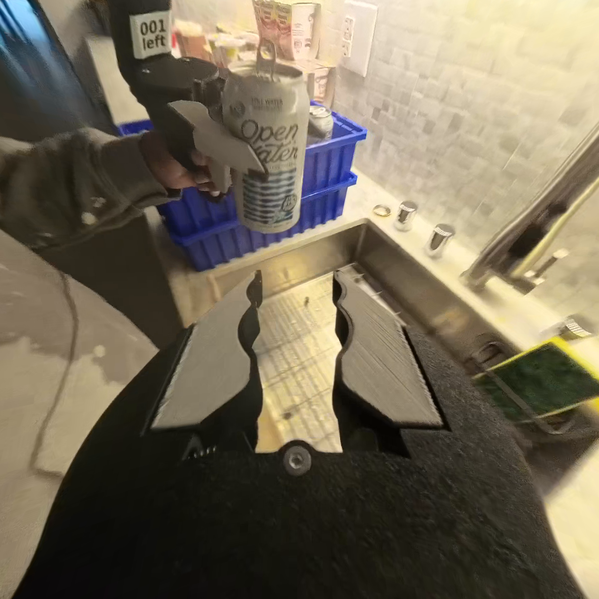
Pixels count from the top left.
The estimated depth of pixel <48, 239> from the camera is 296 millimetres.
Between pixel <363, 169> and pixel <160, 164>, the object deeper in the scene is pixel <363, 169>.
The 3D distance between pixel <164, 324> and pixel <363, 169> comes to 1350 millimetres.
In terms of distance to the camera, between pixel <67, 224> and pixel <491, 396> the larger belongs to pixel <491, 396>.
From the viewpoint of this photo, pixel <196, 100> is 219 millimetres away.
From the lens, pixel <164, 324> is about 1493 millimetres away.
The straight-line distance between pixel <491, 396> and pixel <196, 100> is 614 millimetres.
